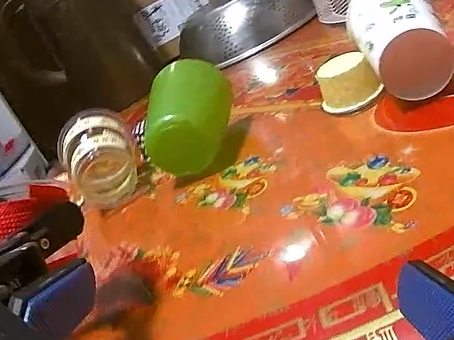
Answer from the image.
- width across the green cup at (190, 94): 2.6 in
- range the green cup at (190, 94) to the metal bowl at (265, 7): 12.3 in
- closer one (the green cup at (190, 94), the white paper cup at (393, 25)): the white paper cup
